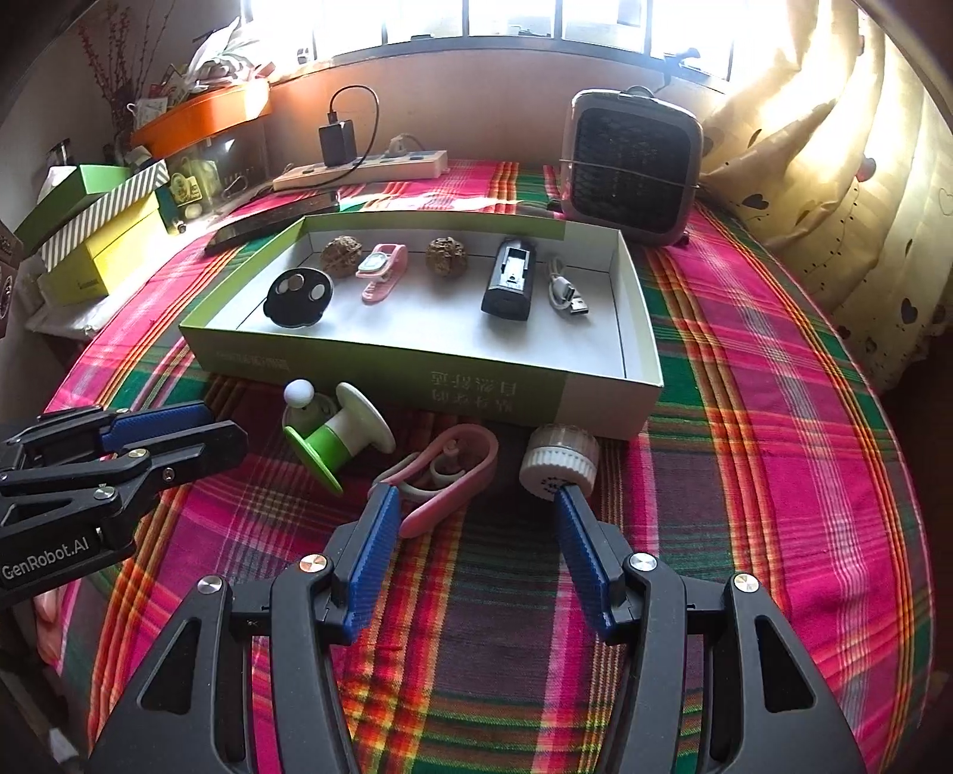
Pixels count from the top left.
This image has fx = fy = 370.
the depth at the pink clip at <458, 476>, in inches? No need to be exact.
Approx. 5 inches.
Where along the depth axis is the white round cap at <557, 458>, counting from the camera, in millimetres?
Approx. 116 millimetres.
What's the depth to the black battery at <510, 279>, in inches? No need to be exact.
Approx. 8 inches.
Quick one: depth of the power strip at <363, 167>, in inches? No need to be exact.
Approx. 16 inches.
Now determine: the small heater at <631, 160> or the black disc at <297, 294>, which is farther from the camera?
The small heater.
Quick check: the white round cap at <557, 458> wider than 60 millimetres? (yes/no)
No.
